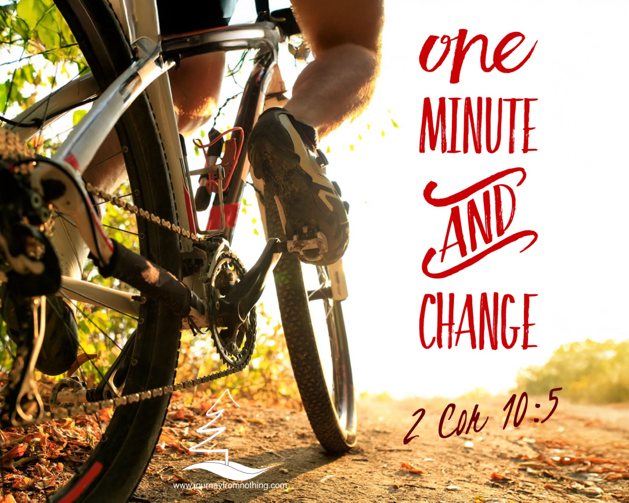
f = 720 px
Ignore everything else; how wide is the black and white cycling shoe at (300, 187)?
95 mm
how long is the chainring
167 mm
